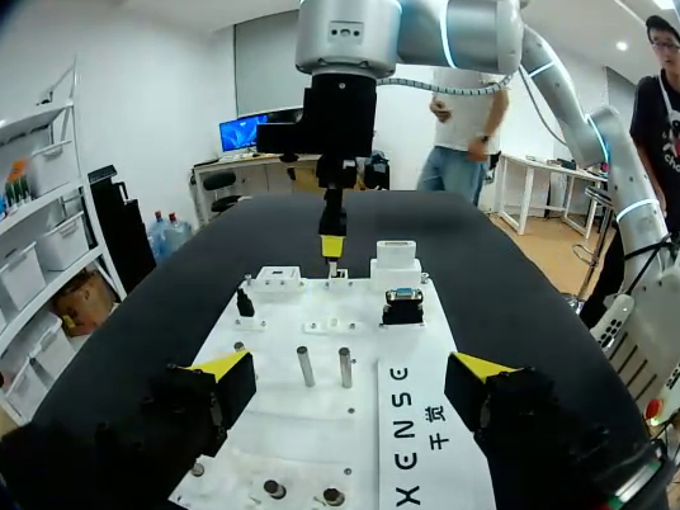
Q: Give me the depth of point (x=447, y=428). (in cm)
A: around 14.9 centimeters
Q: What's the range from the camera to point (x=187, y=453)? (in cm)
A: around 4.8 centimeters
Q: Given point (x=273, y=386) and point (x=164, y=124), return the one closer to the camera.
A: point (x=273, y=386)
Q: Is point (x=220, y=70) located more distant from the camera compared to point (x=250, y=297)? True or false?
A: true
Q: i need the depth for point (x=212, y=88)
(in cm)
A: around 239.5 centimeters
Q: Distance from point (x=250, y=297) to point (x=212, y=88)? (in cm)
A: around 318.1 centimeters
